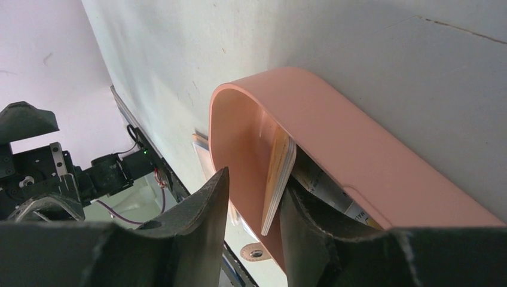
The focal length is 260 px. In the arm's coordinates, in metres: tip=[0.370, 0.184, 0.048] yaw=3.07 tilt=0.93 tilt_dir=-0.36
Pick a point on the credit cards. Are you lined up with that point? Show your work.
Credit cards: at (280, 173)
Where the gripper would land if lowered straight down: (298, 148)
Gap right in the image: about 0.023 m (as if seen from straight overhead; perspective puts the point's pixel left of the landing spot)
Gap up in the image: about 0.017 m (as if seen from straight overhead; perspective puts the point's pixel below the landing spot)
Image right, in the arm's axes = (cos(yaw), sin(yaw)) = (cos(3.07), sin(3.07)) = (-0.997, 0.072)
Image up, in the arm's axes = (-sin(yaw), cos(yaw)) = (-0.072, -0.997)
Move = gap right * image right + gap up * image up = 0.023 * (-0.997, 0.072) + 0.017 * (-0.072, -0.997) = (-0.024, -0.015) m
New position = tip + move = (0.370, 0.184) + (-0.024, -0.015) = (0.346, 0.169) m
Length of the move = sqrt((-0.024)^2 + (-0.015)^2) = 0.028 m
Lined up (within 0.02 m)? 0.028 >= 0.02, so no
